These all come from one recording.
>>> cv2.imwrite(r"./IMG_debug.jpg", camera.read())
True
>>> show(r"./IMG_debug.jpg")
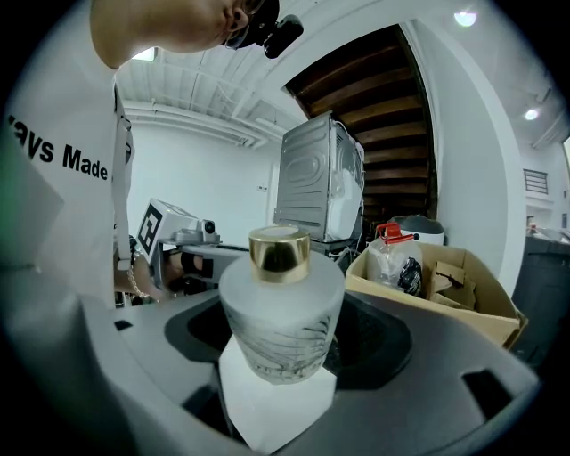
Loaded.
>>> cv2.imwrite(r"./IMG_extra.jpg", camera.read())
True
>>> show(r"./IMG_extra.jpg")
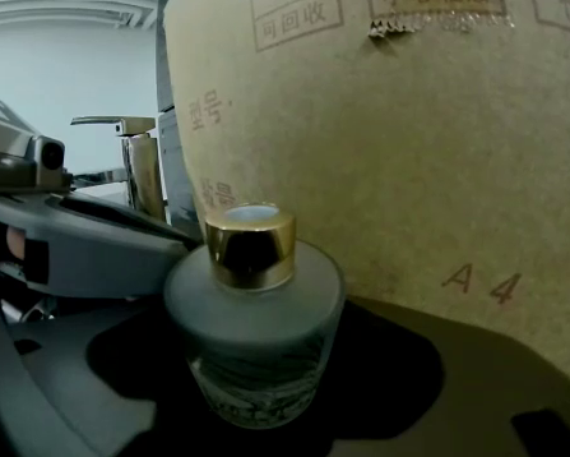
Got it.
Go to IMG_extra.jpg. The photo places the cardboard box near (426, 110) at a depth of 5 cm.
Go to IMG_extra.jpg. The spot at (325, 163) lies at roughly 9 cm from the camera.
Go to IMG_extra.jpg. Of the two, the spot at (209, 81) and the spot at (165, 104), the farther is the spot at (165, 104).
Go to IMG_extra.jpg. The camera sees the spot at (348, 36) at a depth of 5 cm.
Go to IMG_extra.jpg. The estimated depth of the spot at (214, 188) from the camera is 16 cm.
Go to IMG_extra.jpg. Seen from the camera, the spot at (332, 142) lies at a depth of 8 cm.
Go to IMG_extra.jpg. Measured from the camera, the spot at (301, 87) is 8 cm away.
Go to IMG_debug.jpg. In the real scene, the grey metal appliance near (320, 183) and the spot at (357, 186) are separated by 30 cm, point to point.
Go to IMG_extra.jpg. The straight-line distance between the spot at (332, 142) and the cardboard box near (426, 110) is 4 cm.
